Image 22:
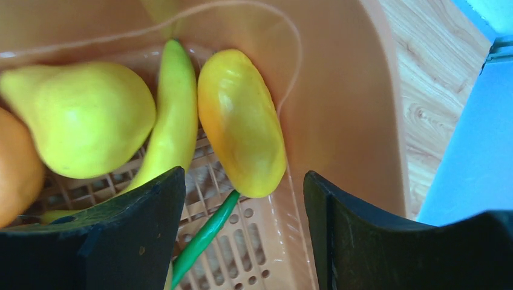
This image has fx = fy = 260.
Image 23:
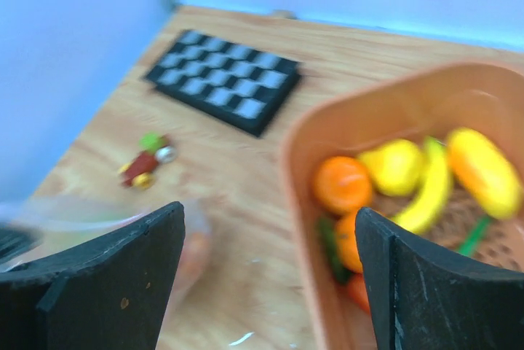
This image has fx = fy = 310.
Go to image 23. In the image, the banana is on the right.
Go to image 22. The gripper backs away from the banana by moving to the right.
